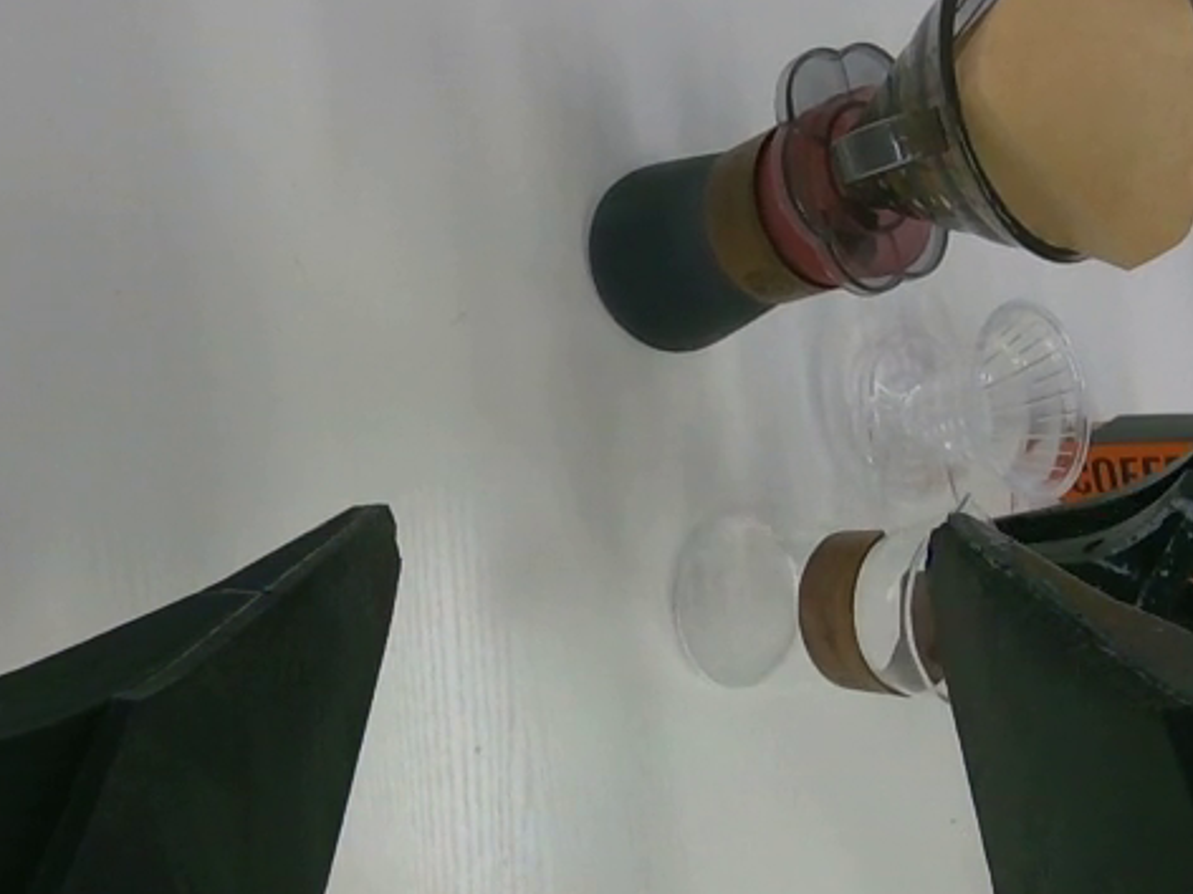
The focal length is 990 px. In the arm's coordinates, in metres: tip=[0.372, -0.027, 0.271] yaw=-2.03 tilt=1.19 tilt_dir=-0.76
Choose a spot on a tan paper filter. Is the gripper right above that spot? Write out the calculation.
Tan paper filter: at (1083, 77)
Where the gripper would land: (244, 591)
Gap right in the picture ≈ 0.163 m
Gap up in the picture ≈ 0.144 m
Picture right, in the arm's axes = (cos(yaw), sin(yaw)) = (cos(-2.03), sin(-2.03)) = (-0.443, -0.896)
Picture up, in the arm's axes = (-sin(yaw), cos(yaw)) = (0.896, -0.443)
Move = gap right · picture right + gap up · picture up = 0.163 · (-0.443, -0.896) + 0.144 · (0.896, -0.443) = (0.057, -0.210) m
Target = tip + move = (0.372, -0.027) + (0.057, -0.210) = (0.429, -0.237) m
Distance to move = √(0.057² + (-0.210)²) = 0.218 m
Lined up (within 0.02 m)? 0.218 ≥ 0.02, so no
